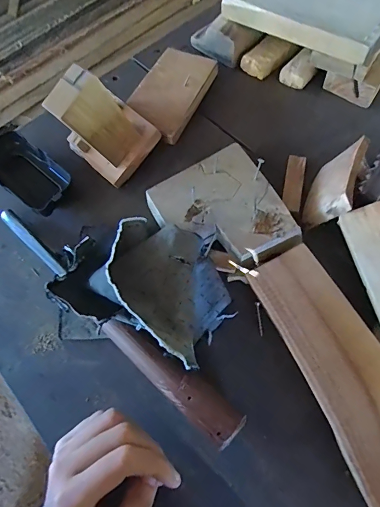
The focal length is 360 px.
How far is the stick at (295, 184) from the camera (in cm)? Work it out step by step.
Opposite edges: (298, 156), (290, 211)
True size: about 5.6 cm
Size in the image = sqrt((298 - 290)^2 + (211 - 156)^2) = 56 px
Depth = focal length * true size / size in the image = 360 * 5.6 / 56 = 36.0 cm
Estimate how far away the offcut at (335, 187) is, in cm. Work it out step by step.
Opposite edges: (364, 136), (304, 228)
True size: about 10.0 cm
Size in the image = sqrt((364 - 304)^2 + (228 - 136)^2) = 110 px
Depth = focal length * true size / size in the image = 360 * 10.0 / 110 = 32.7 cm
